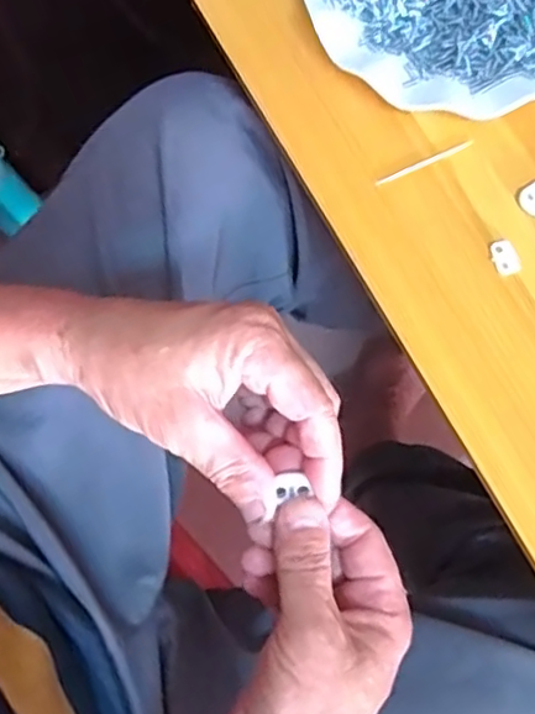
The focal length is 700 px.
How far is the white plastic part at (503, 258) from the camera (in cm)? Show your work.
Edges: (496, 240), (512, 275)
Real span ≈ 2.1 cm
Span in the image = sqrt((512 - 496)^2 + (275 - 240)^2) = 38 px
Distance = focal length * real span / span in the image = 700 * 2.1 / 38 = 38.7 cm
